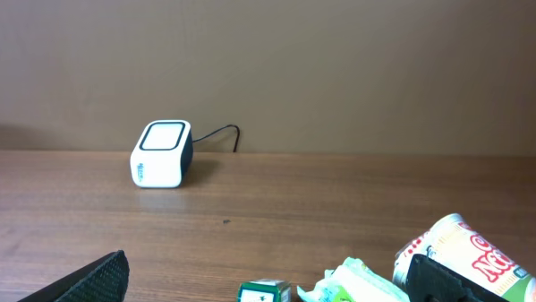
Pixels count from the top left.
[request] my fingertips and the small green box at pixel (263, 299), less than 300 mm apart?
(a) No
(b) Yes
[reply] b
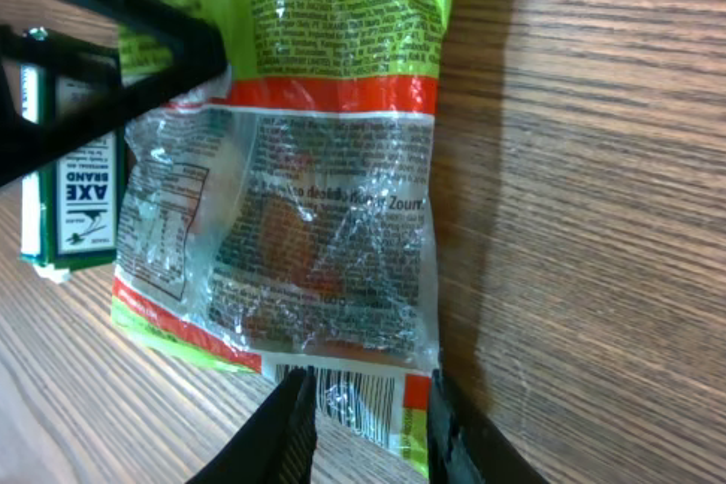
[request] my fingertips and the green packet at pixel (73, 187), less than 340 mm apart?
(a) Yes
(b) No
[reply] a
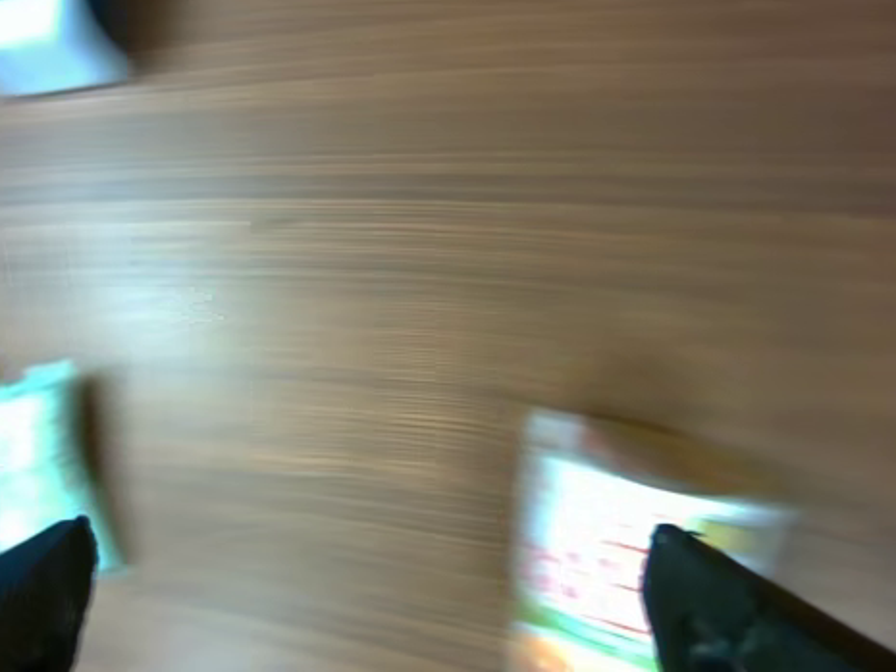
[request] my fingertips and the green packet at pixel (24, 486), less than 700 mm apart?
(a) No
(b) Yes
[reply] b
